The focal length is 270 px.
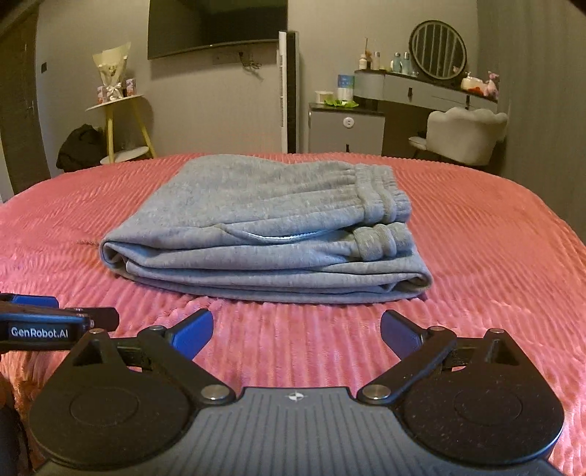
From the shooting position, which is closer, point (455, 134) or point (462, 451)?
point (462, 451)

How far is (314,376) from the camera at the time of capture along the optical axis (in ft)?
0.575

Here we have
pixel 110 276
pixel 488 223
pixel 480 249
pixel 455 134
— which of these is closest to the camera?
pixel 110 276

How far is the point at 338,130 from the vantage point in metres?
1.329

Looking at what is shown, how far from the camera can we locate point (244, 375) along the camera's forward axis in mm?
174

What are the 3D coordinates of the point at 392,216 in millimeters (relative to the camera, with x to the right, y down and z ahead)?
(85, -28, 238)

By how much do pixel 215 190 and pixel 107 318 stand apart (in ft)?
0.728

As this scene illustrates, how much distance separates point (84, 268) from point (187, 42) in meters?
1.734

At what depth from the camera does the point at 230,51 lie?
1410mm

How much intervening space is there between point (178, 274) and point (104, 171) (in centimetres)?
56.0

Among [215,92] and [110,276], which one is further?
[215,92]

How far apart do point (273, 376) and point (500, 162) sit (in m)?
1.760

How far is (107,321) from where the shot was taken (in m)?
0.155

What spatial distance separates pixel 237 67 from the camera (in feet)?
4.857

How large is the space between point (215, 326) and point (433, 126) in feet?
4.502

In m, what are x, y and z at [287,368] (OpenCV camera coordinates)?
(-0.008, 0.086, 0.181)

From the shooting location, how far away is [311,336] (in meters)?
0.204

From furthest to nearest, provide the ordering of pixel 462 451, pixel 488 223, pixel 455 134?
pixel 455 134, pixel 488 223, pixel 462 451

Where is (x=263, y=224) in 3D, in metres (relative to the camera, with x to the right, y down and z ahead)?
(-0.030, -0.019, 0.228)

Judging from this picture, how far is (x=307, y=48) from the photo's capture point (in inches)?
53.57

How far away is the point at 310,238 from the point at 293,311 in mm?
65

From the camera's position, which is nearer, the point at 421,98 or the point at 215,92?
the point at 421,98

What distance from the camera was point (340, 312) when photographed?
22.5cm
